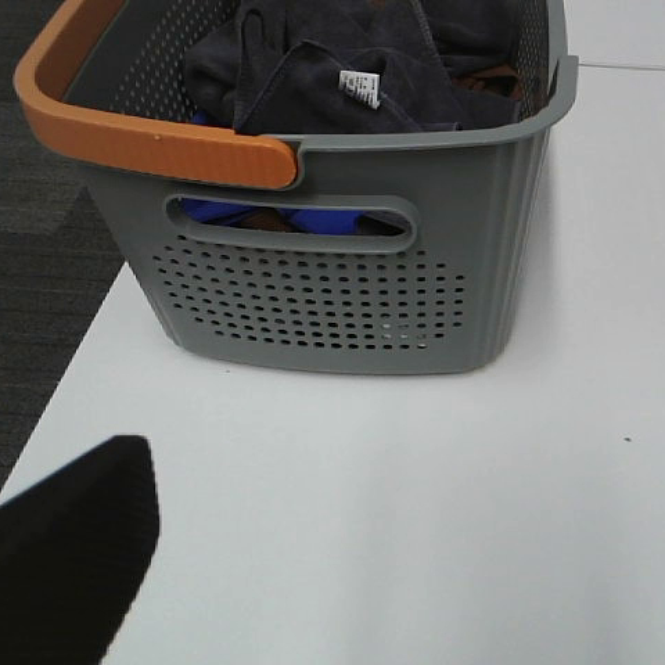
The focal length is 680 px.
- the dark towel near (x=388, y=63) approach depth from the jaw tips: 405 millimetres
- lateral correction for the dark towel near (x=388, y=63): 21 millimetres to the left
